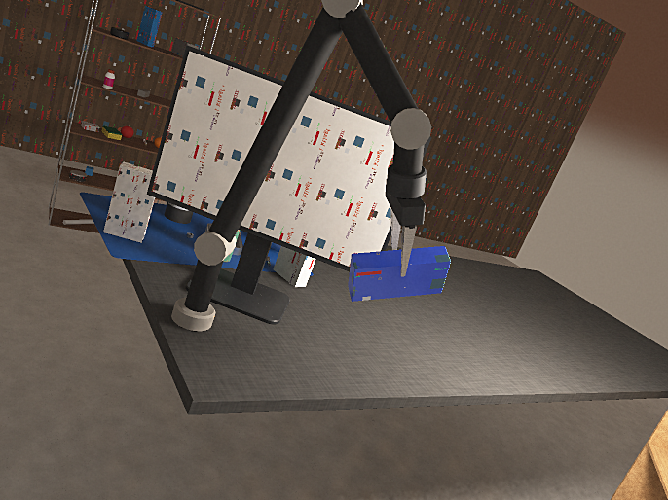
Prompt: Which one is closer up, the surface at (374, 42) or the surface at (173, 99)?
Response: The surface at (374, 42), it seems.

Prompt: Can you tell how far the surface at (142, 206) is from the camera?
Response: I'd say 1.34 m.

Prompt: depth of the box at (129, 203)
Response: I'd say 1.34 m.

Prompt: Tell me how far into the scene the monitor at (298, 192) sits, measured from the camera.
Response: I'd say 1.22 m.

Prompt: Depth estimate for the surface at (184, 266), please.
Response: About 1.34 m.

